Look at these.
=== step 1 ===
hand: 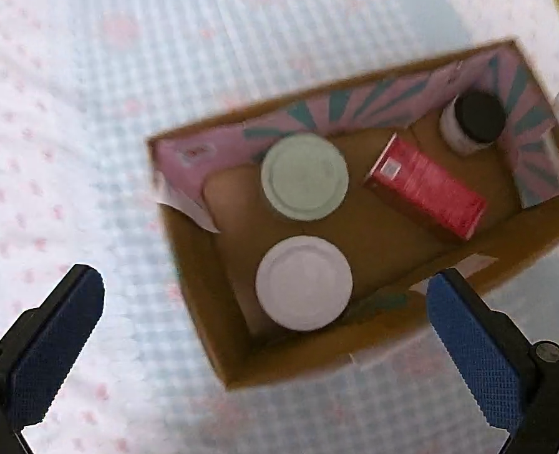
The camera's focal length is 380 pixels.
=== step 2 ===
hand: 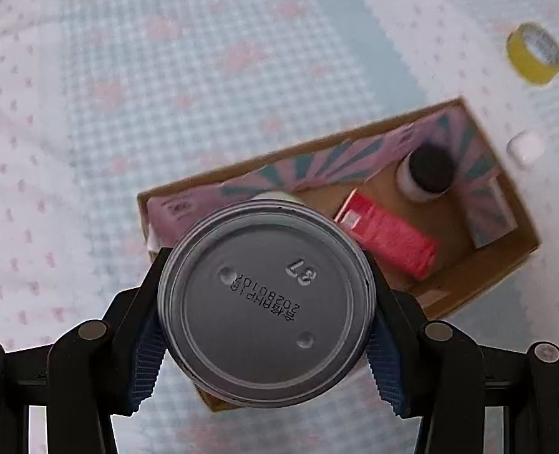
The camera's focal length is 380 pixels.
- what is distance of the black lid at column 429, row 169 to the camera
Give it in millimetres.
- 374 mm
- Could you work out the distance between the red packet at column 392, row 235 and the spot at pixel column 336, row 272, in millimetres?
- 277 mm
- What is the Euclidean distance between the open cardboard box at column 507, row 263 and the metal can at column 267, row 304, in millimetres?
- 300 mm
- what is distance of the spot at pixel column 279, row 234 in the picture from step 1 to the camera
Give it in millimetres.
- 321 mm
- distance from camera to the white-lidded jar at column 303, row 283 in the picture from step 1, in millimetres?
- 274 mm
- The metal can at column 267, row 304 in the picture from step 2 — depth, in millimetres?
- 97 mm
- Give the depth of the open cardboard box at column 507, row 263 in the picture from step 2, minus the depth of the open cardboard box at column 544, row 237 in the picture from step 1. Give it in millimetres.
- 65 mm
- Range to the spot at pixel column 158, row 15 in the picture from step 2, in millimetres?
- 430 mm
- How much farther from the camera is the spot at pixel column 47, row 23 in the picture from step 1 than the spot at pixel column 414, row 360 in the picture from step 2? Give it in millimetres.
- 259 mm
